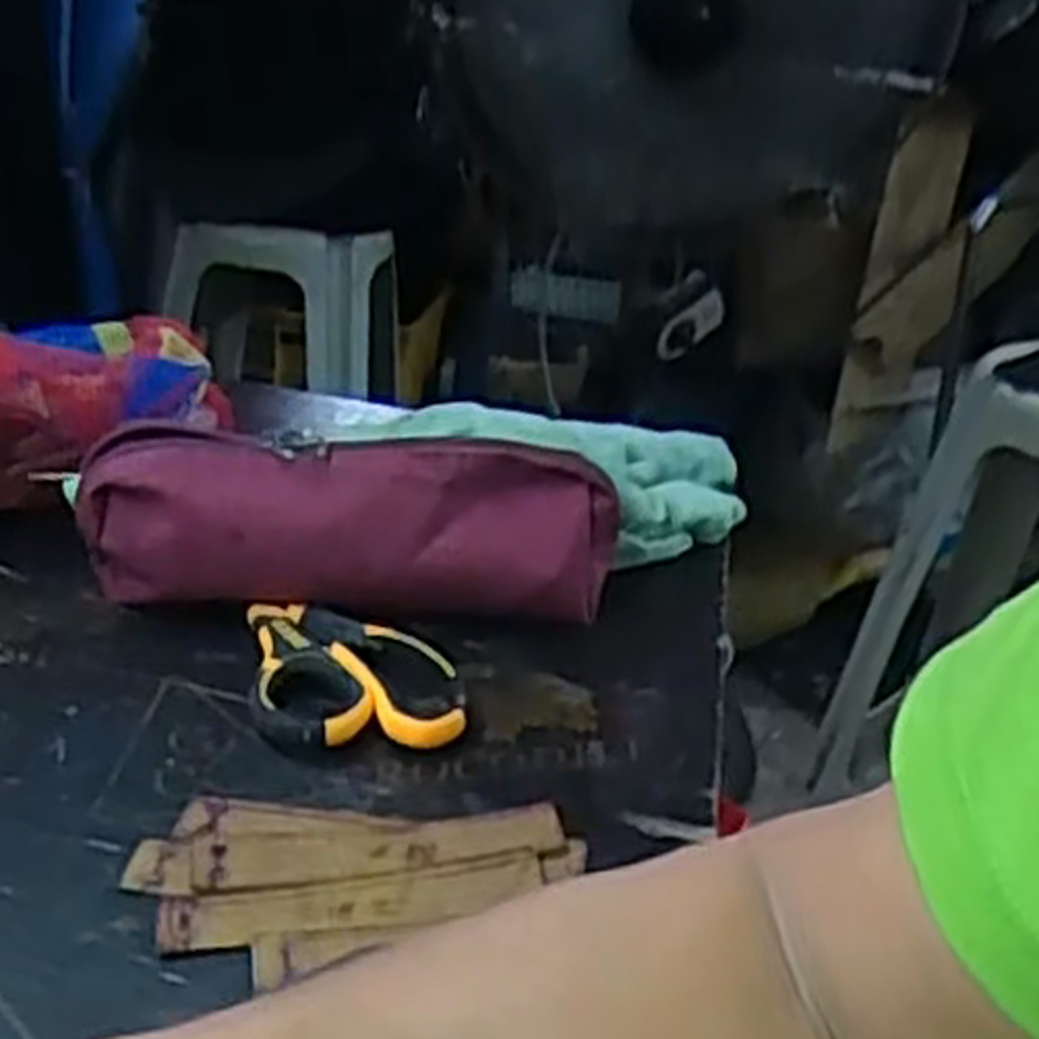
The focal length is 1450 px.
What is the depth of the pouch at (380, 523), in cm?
60.8
